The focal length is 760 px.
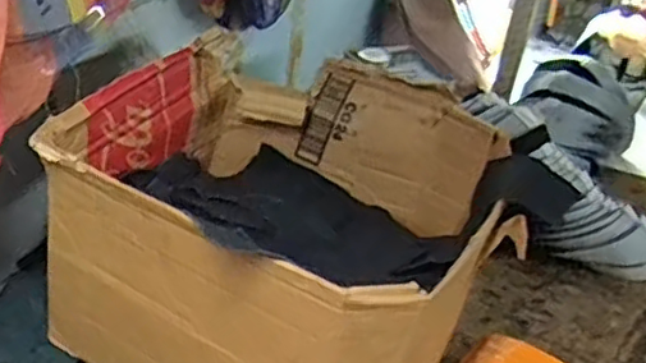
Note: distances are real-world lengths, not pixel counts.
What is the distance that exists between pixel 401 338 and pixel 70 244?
0.965 feet

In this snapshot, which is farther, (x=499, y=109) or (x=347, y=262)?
(x=499, y=109)

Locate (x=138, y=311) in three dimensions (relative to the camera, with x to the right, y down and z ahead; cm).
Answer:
(-16.1, 11.3, 63.9)

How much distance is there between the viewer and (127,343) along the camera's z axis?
664 mm

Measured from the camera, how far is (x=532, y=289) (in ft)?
3.248

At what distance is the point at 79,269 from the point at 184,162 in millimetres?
272

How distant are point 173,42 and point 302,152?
217mm

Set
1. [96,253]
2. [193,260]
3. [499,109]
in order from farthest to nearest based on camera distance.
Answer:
[499,109] → [96,253] → [193,260]

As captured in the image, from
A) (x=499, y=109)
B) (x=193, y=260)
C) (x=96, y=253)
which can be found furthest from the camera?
(x=499, y=109)

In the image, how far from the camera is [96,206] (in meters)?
0.601

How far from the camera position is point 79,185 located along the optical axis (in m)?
0.599

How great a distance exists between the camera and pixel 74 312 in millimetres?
683

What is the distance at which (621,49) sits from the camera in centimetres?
171.9

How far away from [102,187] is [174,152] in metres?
0.274

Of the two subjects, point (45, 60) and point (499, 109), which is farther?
point (499, 109)

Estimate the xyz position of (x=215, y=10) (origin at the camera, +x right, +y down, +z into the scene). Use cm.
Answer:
(-13.8, -21.1, 96.3)

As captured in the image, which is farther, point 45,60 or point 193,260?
point 45,60

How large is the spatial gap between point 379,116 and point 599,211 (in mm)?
336

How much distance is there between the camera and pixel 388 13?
1451 millimetres

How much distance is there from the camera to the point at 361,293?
525mm

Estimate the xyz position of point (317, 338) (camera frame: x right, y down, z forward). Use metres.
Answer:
(-0.005, 0.116, 0.557)

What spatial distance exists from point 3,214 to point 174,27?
32.5cm

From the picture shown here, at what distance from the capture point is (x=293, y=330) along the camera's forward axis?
1.844 ft
